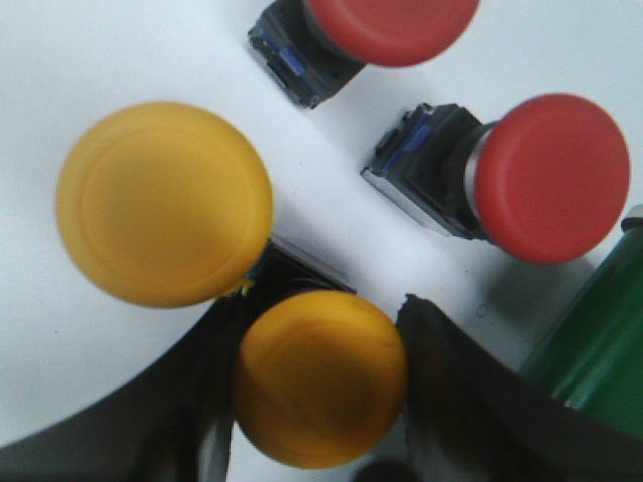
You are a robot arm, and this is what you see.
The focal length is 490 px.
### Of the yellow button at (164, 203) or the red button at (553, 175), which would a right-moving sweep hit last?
the red button

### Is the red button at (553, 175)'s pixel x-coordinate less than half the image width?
no

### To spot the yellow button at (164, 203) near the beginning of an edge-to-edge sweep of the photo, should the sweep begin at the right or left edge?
left

